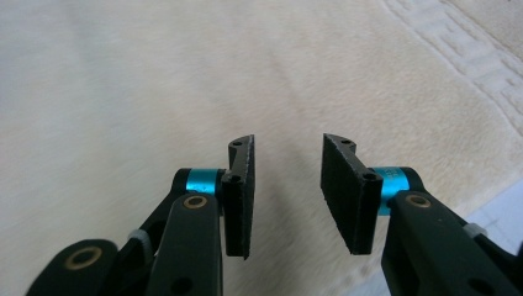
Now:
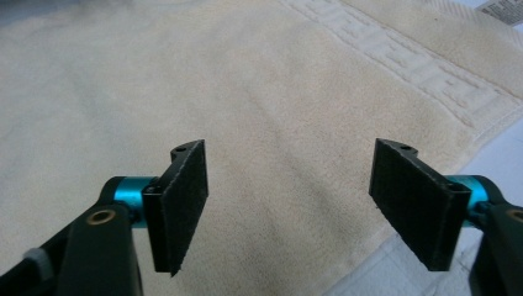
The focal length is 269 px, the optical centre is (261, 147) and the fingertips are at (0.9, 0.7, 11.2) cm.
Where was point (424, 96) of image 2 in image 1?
[479, 95]
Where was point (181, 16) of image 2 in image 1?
out of view
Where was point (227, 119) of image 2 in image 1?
[243, 83]
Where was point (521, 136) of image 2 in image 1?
out of view
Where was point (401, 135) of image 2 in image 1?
[446, 136]
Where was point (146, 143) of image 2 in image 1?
[149, 103]
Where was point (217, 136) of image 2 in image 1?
[230, 102]
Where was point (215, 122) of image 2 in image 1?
[228, 85]
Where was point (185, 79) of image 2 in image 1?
[200, 28]
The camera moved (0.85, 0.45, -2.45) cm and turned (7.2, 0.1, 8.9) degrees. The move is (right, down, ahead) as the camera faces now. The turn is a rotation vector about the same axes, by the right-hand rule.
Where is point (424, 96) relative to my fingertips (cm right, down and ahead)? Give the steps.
In image 1: (479, 95)
Lens distortion: small
With the camera's turn undone = (479, 95) rotated by (-7.2, -0.1, -8.9) degrees = (465, 97)
Parallax in x = 465 − 424 = 41 px
Pixels from centre = 465 − 261 = 204 px
Depth = (focal length × move right − pixels from centre × move ahead) / parallax = (269 × 0.85 − 204 × (-2.45)) / 41 = (228.65 − (-499.8)) / 41 = 728.45 / 41 = 17.8 cm
Right of the camera = (x − centre x) × depth / focal length = (424 − 261) × 17.8 / 269 = 10.8 cm
Down from the camera = (y − centre y) × depth / focal length = (96 − 147) × 17.8 / 269 = -3.4 cm
Offset = (right, down, depth) − fingertips = (10.8, -3.4, 17.8) − (0.9, 0.7, 11.2) = (9.9, -4.1, 6.6) cm
Between the fingers? no
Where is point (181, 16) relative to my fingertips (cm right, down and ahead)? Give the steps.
In image 1: out of view, so can't triangulate
Depth ≈ 25.7 cm
Right of the camera = (x − centre x) × depth / focal length = (181 − 261) × 25.7 / 269 = -7.6 cm
Down from the camera = (y − centre y) × depth / focal length = (16 − 147) × 25.7 / 269 = -12.5 cm
Offset = (right, down, depth) − fingertips = (-7.6, -12.5, 25.7) − (0.9, 0.7, 11.2) = (-8.5, -13.2, 14.5) cm
Between the fingers? no
